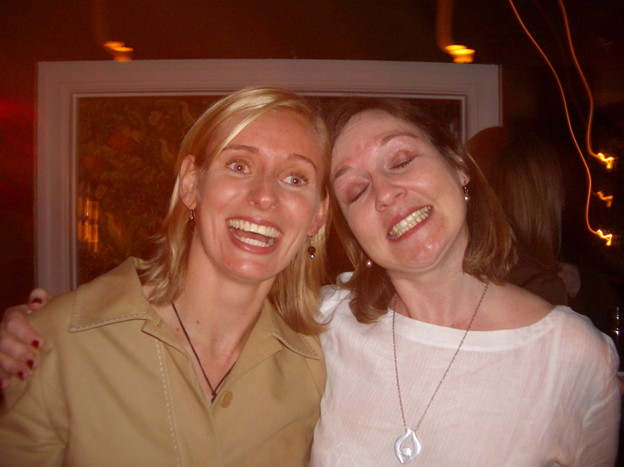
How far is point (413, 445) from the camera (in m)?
0.700
